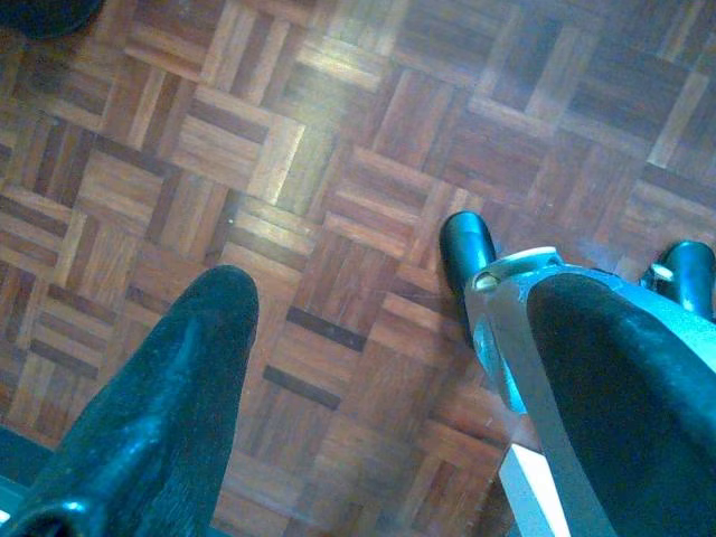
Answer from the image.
Question: depth of the point at (215, 308)
Answer: 0.079 m

Question: Does the camera see the point at (558, 338) at a greater distance than the point at (109, 188)? Write 1 for yes and 0 for no.
Answer: 0

Question: Distance between the point at (215, 308) and the point at (518, 20) please
Answer: 0.664 m

